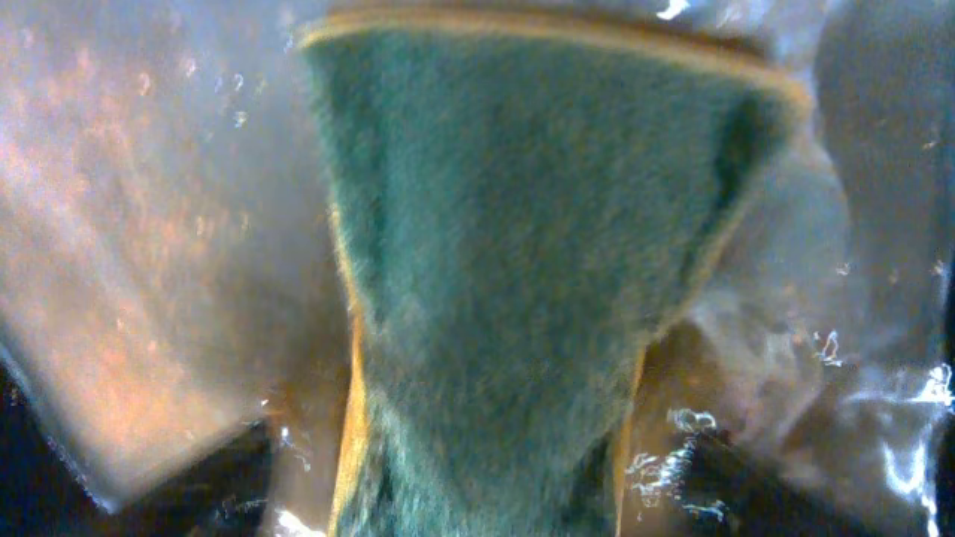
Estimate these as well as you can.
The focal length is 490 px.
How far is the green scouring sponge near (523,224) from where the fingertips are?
roughly 4.7 centimetres
